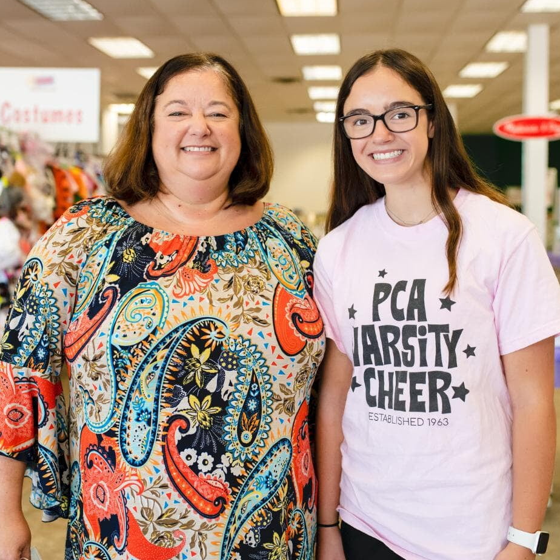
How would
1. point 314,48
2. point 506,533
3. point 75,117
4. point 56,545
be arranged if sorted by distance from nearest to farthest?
point 506,533 < point 56,545 < point 75,117 < point 314,48

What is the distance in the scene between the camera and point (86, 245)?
129 cm

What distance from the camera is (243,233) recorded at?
1.39m

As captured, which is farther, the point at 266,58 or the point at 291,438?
the point at 266,58

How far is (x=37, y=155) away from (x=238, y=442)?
3192 millimetres

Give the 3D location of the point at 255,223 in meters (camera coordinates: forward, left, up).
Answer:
(1.45, 0.06, 0.13)

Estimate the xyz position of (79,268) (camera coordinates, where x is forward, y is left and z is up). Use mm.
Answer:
(1279, 412, 23)

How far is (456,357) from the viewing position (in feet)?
3.88

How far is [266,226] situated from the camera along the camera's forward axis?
1.45m

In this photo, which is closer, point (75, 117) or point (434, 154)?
point (434, 154)

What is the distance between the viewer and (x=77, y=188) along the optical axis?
445cm

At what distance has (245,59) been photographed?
7.96 metres

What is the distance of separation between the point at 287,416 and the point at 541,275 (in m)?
0.58

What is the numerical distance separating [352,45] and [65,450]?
688 cm

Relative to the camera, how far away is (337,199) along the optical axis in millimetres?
1493

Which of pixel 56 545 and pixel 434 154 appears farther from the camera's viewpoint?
pixel 56 545

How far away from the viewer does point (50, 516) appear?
1362mm

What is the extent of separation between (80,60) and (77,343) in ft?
25.4

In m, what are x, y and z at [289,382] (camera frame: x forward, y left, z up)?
(1.31, -0.02, -0.21)

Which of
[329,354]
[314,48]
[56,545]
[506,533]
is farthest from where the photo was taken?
[314,48]

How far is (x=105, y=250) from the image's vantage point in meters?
1.29

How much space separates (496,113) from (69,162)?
33.3 feet

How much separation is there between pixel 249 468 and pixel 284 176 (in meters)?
11.3
